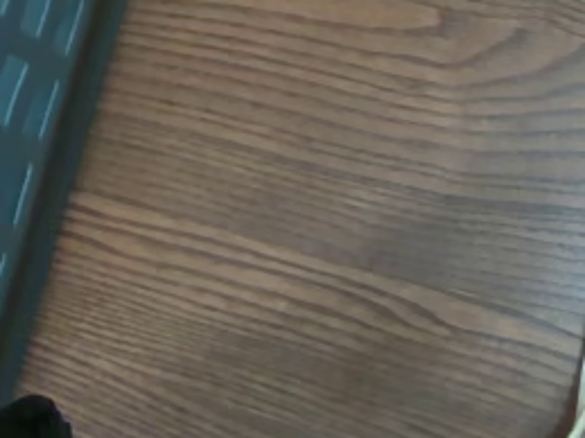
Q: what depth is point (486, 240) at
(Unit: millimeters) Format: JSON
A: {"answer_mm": 304}
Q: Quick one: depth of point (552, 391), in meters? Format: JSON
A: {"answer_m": 0.286}
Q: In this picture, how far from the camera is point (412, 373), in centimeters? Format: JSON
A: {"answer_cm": 30.7}
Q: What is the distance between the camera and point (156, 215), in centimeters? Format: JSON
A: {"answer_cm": 35.7}
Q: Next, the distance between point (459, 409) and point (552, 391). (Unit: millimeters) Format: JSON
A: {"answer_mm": 39}
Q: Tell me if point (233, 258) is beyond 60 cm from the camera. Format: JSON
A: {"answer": false}
